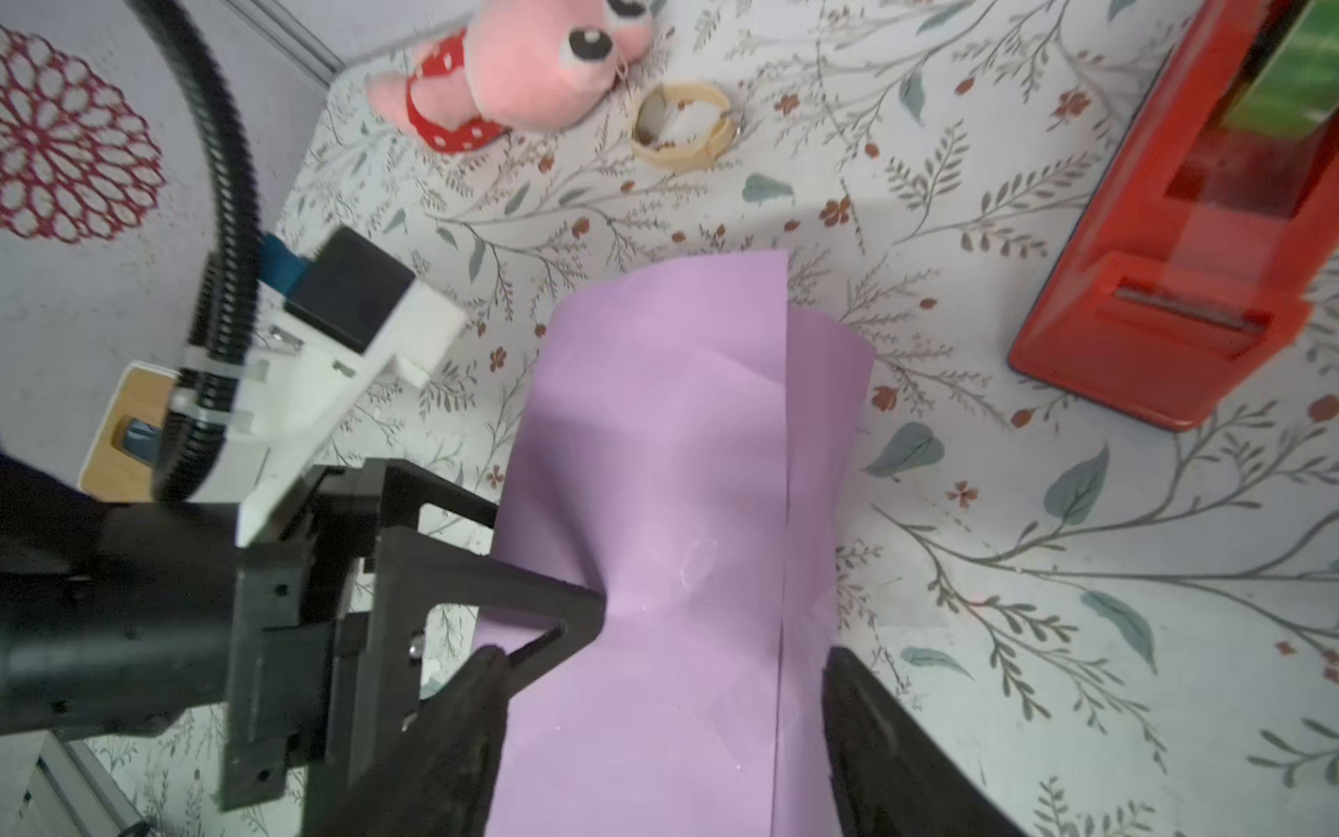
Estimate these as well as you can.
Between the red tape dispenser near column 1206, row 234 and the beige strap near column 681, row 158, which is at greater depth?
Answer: The beige strap lies farther out.
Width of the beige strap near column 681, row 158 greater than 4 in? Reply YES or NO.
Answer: NO
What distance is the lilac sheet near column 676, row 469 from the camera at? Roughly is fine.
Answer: 16 cm.
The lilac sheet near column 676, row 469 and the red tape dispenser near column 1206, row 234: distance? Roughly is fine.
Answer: The distance is about 18 cm.
